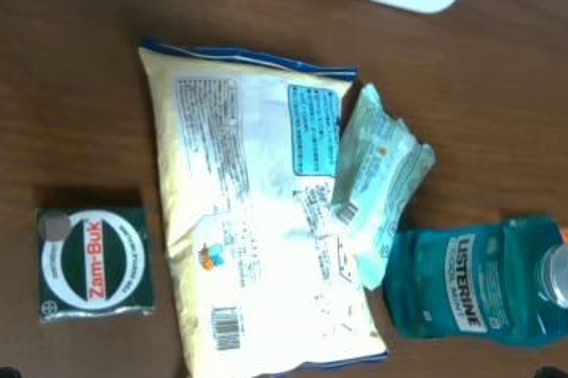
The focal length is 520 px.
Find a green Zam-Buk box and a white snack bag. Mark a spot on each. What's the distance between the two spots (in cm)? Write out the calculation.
Green Zam-Buk box: pixel (95, 247), depth ≈ 29.3 cm
White snack bag: pixel (264, 277), depth ≈ 30.7 cm
Offset in the image plane ≈ 9.7 cm
Depth offset = 30.7 - 29.3 = 1.4 cm
Total distance = √(offset in the image plane² + depth offset²) = √(9.7² + 1.4²) = 9.8 cm
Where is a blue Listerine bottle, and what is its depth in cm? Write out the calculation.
Position in the image: (488, 281)
Opposite edges: (516, 218), (516, 345)
Span in pixels = 345 - 218 = 127 px
Actual span ≈ 6.9 cm
Depth = focal length · actual span / span in pixels = 520 · 6.9 / 127 = 28.3 cm
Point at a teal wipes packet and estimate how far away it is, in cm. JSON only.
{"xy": [386, 160], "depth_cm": 36.0}
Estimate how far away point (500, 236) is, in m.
0.292
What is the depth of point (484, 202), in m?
0.427
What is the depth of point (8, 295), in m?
0.296
